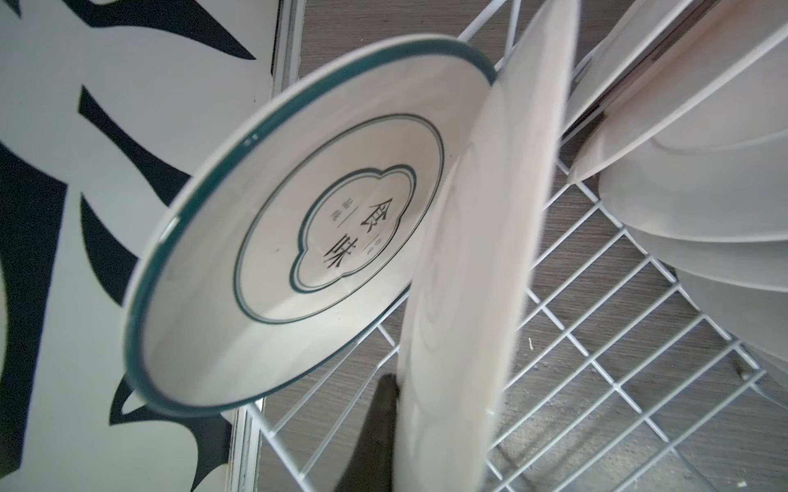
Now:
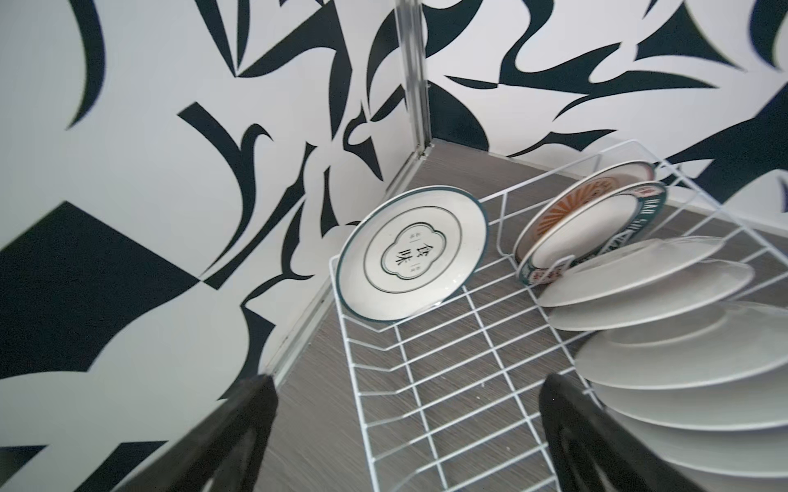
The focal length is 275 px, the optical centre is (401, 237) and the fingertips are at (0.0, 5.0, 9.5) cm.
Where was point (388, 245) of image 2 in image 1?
[290, 262]
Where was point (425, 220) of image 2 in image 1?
[351, 168]
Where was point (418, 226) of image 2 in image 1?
[339, 191]
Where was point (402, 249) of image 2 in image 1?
[329, 245]
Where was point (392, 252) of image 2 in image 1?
[309, 264]
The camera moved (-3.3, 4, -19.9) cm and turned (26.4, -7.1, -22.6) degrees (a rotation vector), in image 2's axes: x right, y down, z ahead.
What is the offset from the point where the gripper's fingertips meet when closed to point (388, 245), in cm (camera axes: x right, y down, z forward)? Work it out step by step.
Match in image 1: (290, 262)
Lens distortion: small
Without the rotation = (290, 262) rotated by (-26.4, 7.1, 22.6) degrees = (290, 352)
Parallax in y = 352 − 245 = 107 px
Pixels from centre = 352 − 237 = 115 px
Depth = (focal length × move down − pixels from centre × move ahead) / parallax = (275 × 4 − 115 × (-19.9)) / 107 = (1100 − (-2288.5)) / 107 = 3388.5 / 107 = 31.7 cm
Right of the camera = (x − centre x) × depth / focal length = (388 − 401) × 31.7 / 275 = -1.5 cm
Down from the camera = (y − centre y) × depth / focal length = (245 − 237) × 31.7 / 275 = 0.9 cm
Offset = (right, down, depth) − fingertips = (-1.5, 0.9, 31.7) − (0.0, 5.0, 9.5) = (-1.5, -4.1, 22.2) cm
If I closed now, would that point be between the fingertips? no
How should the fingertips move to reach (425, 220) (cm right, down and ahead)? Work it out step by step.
Match in image 1: (351, 168)
Lens distortion: small
Without the rotation = (351, 168) rotated by (-26.4, 7.1, 22.6) degrees = (391, 287)
Parallax in y = 287 − 220 = 67 px
Pixels from centre = 287 − 237 = 50 px
Depth = (focal length × move down − pixels from centre × move ahead) / parallax = (275 × 4 − 50 × (-19.9)) / 67 = (1100 − (-995)) / 67 = 2095 / 67 = 31.3 cm
Right of the camera ≈ 2.8 cm
Down from the camera ≈ -1.8 cm
Offset = (right, down, depth) − fingertips = (2.8, -1.8, 31.3) − (0.0, 5.0, 9.5) = (2.8, -6.8, 21.8) cm
If I closed now, would that point be between the fingertips? no
